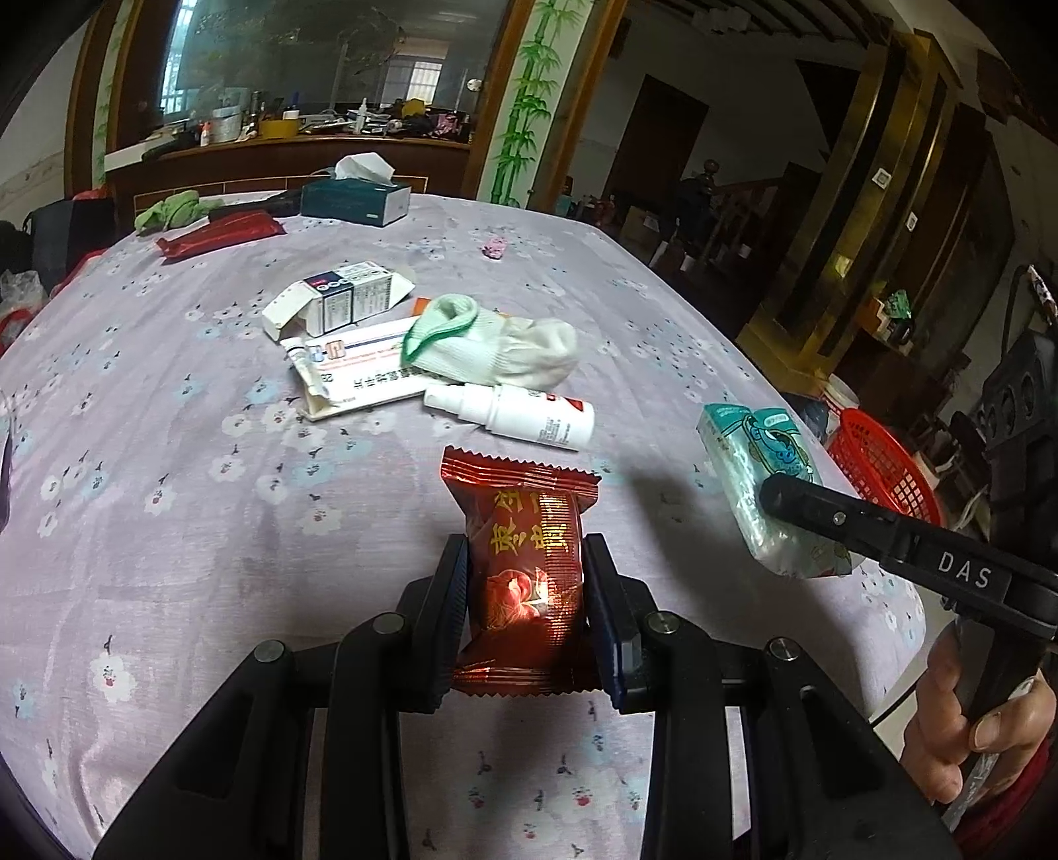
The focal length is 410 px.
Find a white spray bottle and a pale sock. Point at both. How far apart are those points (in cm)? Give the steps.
White spray bottle: at (513, 414), depth ≈ 23.1 cm
Pale sock: at (496, 348), depth ≈ 23.4 cm
Offset in the image plane ≈ 4.0 cm
Depth offset = 23.4 - 23.1 = 0.3 cm
Straight-line distance = √(offset in the image plane² + depth offset²) = √(4.0² + 0.3²) = 4.0 cm
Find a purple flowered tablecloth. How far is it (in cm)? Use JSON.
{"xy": [199, 464], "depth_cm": 16.8}
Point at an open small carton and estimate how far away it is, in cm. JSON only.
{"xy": [338, 305], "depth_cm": 27.2}
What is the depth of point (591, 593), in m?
0.095
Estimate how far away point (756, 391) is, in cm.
38.8
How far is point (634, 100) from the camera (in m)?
3.403
